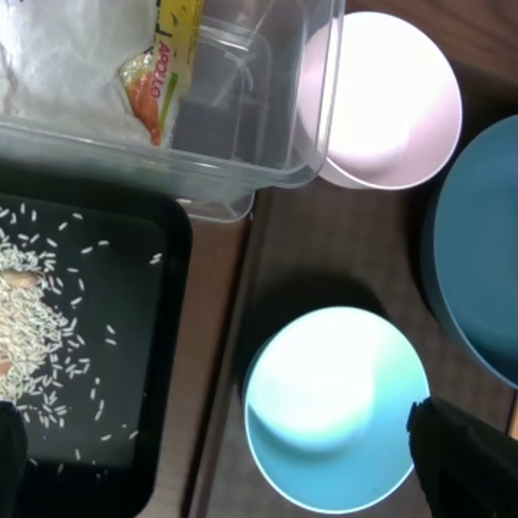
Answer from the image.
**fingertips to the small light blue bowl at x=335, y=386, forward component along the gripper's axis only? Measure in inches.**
about 7.0 inches

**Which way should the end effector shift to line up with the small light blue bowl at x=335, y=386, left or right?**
right

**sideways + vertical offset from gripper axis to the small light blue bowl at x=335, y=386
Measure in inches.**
right by 3.3 inches, down by 5.8 inches

